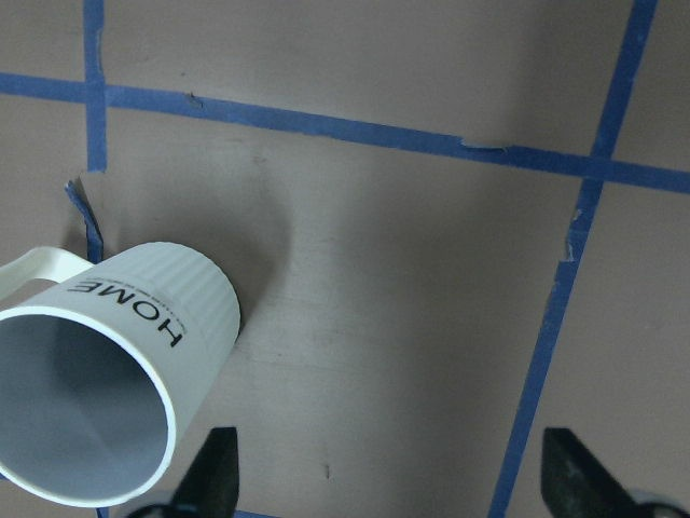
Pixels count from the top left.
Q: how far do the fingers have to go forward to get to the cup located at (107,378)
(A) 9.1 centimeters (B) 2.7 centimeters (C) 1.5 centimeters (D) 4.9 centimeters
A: (A)
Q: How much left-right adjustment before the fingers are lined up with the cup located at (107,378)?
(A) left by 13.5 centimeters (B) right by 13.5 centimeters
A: (A)
